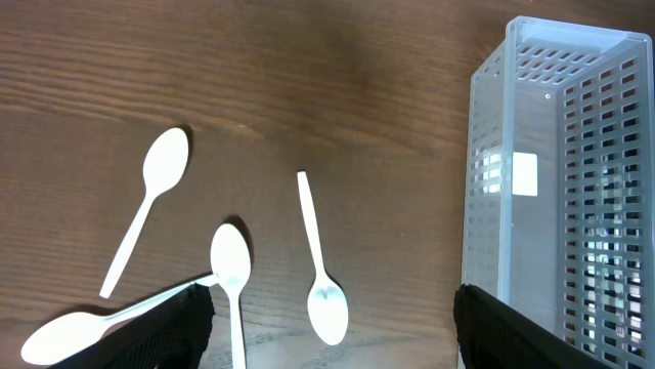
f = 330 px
Trimming one side off the image so that the container at (558, 245) stays in, which side goes, the left or right?
Answer:
Left
To tow the container at (558, 245) closer to the centre of the photo, which side of it should the rope be tied to, right or left?
Answer:
Left
